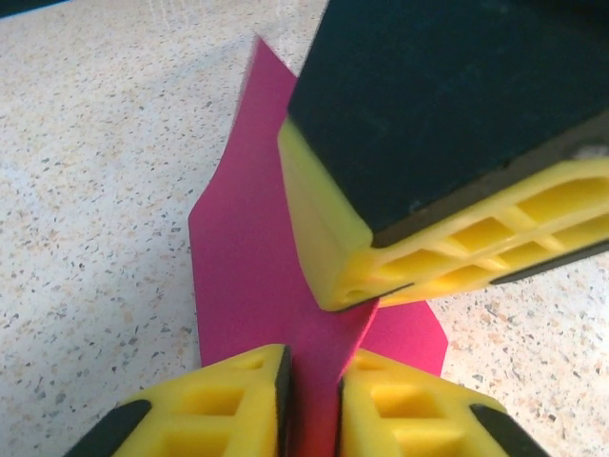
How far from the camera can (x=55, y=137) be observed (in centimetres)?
23.6

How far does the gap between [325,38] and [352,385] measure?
2.51 inches

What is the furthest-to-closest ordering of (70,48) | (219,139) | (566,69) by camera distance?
1. (70,48)
2. (219,139)
3. (566,69)

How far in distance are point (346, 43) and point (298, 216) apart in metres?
0.032

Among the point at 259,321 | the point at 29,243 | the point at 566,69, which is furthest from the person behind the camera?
the point at 29,243

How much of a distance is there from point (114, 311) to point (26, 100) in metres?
0.209

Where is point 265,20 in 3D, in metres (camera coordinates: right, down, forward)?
(-0.041, -0.213, 0.378)

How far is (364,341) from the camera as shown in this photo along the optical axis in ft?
0.477

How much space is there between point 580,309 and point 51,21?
1.604ft

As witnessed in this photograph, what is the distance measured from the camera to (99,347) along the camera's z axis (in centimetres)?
14.3

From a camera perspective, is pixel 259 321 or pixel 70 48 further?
pixel 70 48

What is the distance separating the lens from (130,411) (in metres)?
0.062

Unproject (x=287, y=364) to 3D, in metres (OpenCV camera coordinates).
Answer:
(-0.004, 0.031, 0.084)

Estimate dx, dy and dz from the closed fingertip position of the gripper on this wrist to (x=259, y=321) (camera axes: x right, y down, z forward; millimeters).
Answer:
(-16, -4, 28)

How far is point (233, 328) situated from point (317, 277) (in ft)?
0.221

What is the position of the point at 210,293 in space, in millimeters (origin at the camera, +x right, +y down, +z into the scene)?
(-38, 27, 150)

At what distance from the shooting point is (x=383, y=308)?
15.2 centimetres

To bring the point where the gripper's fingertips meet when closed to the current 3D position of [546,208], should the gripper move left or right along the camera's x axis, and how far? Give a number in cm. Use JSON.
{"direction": "right", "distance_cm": 3.3}

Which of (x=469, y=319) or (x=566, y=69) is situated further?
(x=469, y=319)

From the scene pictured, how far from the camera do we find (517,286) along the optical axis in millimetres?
165

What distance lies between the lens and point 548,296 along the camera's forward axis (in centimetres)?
16.2

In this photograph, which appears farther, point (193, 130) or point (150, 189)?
point (193, 130)

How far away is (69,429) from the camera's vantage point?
0.408ft

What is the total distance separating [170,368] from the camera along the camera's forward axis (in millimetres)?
139

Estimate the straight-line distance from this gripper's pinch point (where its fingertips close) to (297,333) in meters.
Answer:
0.008

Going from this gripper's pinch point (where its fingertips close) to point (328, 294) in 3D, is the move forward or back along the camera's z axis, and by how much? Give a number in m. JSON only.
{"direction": "back", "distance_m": 0.021}

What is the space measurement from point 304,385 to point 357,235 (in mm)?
47
